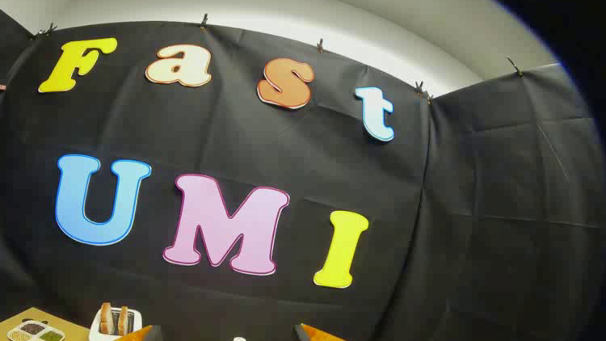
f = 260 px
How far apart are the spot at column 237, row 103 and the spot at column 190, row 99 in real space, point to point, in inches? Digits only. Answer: 6.1
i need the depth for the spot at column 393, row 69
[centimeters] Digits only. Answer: 124.3
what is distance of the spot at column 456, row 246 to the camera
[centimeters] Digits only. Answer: 94.8
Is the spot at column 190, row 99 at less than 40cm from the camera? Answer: No.
